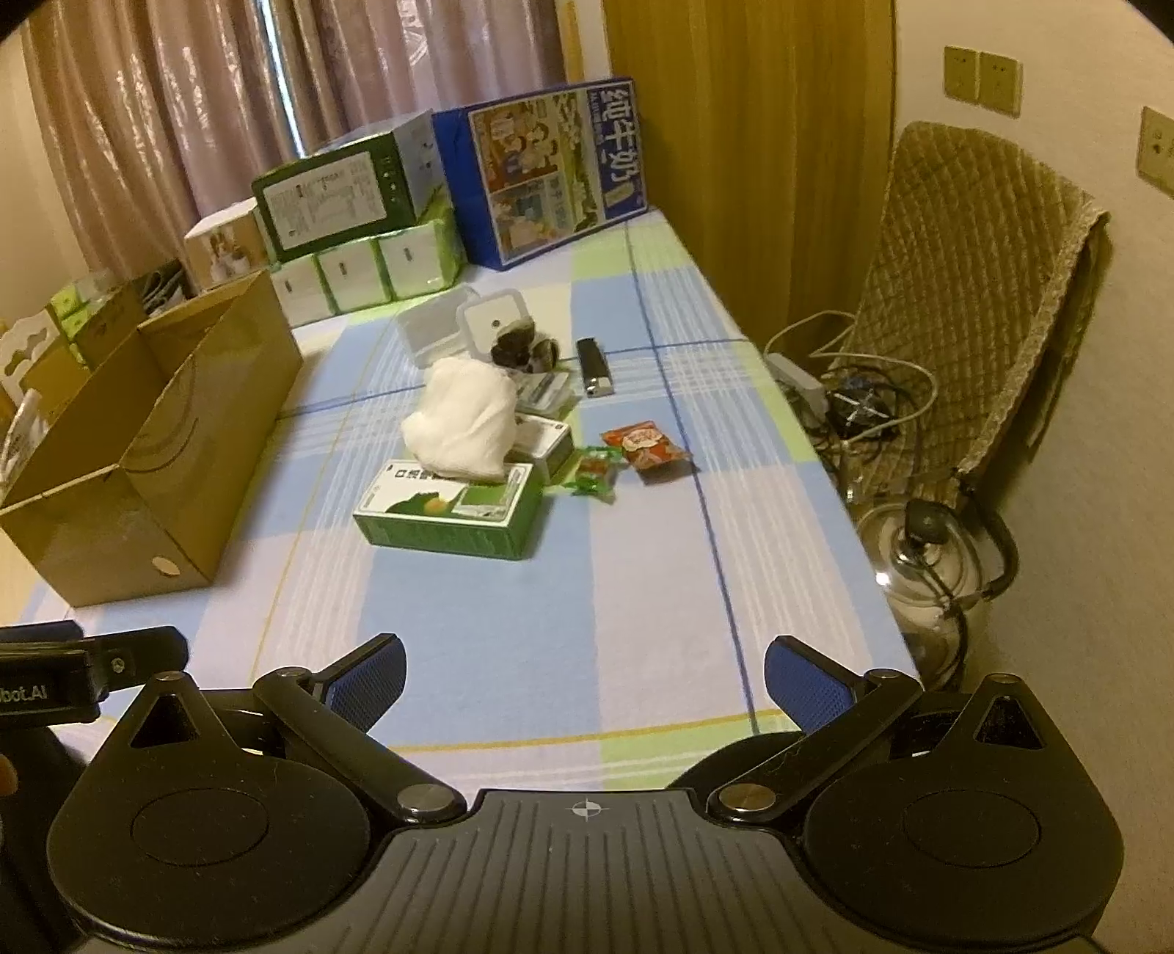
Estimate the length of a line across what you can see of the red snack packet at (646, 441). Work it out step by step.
Actual span ≈ 3.3 cm
Endpoints: (628, 462), (659, 429)
Span in pixels = √((659 - 628)² + (462 - 429)²) = 45 px
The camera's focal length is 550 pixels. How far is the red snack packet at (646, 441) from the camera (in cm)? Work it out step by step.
Distance = focal length · actual span / span in pixels = 550 · 3.3 / 45 = 40.3 cm
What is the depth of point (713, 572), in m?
0.319
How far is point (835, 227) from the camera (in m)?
0.852
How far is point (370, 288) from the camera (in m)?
0.640
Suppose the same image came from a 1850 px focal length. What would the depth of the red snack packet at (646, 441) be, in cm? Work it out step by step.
Distance = focal length · actual span / span in pixels = 1850 · 3.3 / 45 = 135.7 cm
